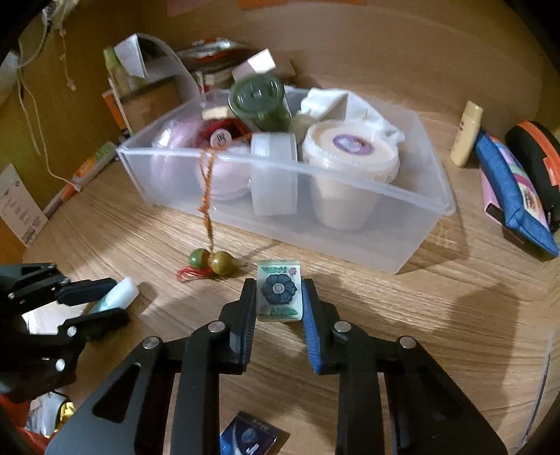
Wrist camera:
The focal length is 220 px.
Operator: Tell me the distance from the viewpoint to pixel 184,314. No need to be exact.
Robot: Depth: 5 in.
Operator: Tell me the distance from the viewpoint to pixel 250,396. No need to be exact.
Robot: Depth: 4 in.
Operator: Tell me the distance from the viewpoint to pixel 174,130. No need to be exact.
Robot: Depth: 6 in.
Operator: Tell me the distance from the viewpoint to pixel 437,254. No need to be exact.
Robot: Depth: 6 in.
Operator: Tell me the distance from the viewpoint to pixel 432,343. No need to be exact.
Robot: Depth: 4 in.
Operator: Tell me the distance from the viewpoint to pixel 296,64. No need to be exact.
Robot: Depth: 11 in.
